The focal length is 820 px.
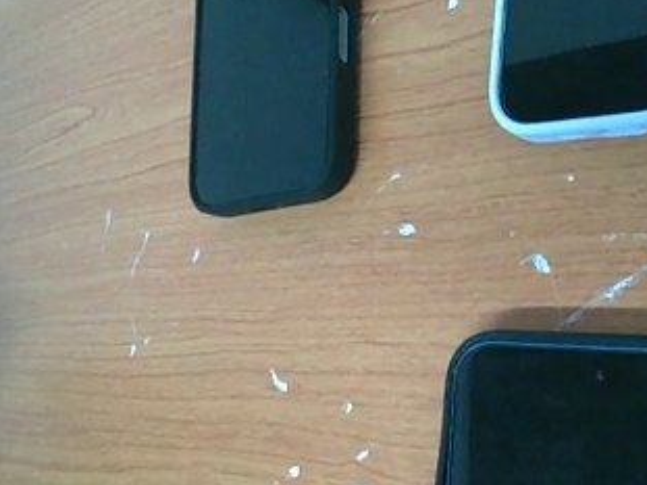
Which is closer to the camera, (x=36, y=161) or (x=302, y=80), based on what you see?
(x=302, y=80)

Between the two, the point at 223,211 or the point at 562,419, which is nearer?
the point at 562,419

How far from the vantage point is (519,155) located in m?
0.232

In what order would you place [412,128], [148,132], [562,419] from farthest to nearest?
[148,132]
[412,128]
[562,419]

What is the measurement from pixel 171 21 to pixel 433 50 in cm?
14.3

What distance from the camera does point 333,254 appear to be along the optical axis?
0.275 metres

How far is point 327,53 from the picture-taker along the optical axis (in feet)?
0.901

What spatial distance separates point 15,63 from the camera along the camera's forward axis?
453 mm

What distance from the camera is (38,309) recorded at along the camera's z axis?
0.403 m

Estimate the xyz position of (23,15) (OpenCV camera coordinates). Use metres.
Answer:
(-0.160, -0.120, 0.454)

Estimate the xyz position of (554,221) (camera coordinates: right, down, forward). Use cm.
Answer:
(6.3, -0.6, 22.1)

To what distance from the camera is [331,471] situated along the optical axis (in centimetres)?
26.2

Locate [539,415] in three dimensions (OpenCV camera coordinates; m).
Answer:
(0.055, 0.044, 0.202)

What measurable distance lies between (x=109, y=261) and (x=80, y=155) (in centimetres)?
6.1

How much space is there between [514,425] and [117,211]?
0.728 feet

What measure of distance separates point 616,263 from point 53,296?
280 millimetres

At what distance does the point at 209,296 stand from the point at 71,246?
10.6cm

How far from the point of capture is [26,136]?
0.434 meters

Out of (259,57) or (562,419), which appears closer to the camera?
(562,419)

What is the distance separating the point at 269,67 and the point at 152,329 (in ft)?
0.388

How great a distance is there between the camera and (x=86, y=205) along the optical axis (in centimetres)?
38.6

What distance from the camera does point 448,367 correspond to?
225 mm

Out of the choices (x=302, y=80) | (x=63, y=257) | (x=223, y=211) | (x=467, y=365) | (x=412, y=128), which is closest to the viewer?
(x=467, y=365)
